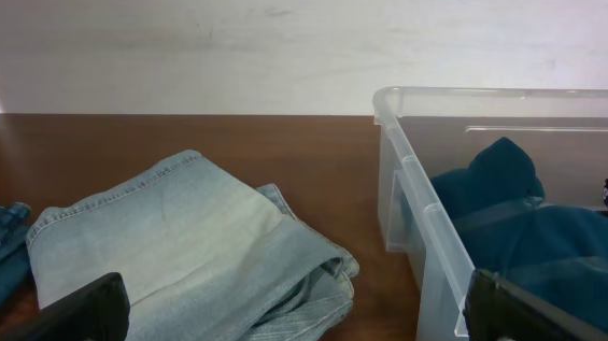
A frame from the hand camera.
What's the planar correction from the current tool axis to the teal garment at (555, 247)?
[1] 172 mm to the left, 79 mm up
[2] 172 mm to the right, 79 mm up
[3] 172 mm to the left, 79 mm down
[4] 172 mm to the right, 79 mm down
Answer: [4] 172 mm to the right, 79 mm down
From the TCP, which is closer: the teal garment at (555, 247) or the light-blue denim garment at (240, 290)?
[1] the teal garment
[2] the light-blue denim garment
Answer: [2] the light-blue denim garment
